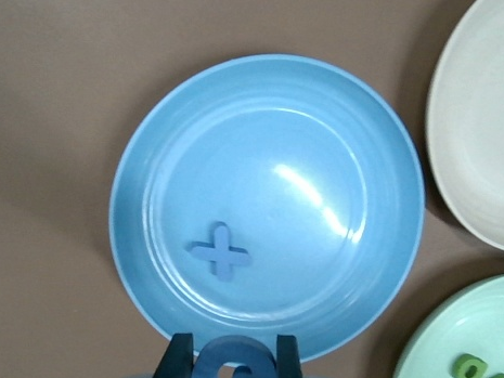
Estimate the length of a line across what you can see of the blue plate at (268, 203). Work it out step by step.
Physical size ≈ 19.4 cm
Edges: (112, 189), (422, 220)
Size in the image = √((422 - 112)² + (220 - 189)²) = 312 px
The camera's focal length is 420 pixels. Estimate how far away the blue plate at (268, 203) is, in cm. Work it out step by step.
Depth = focal length × physical size / size in the image = 420 × 19.4 / 312 = 26.1 cm
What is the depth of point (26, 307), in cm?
26.3
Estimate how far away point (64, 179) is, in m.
0.25
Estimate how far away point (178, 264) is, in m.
0.27
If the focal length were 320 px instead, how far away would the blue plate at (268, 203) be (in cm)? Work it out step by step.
Depth = focal length × physical size / size in the image = 320 × 19.4 / 312 = 19.9 cm
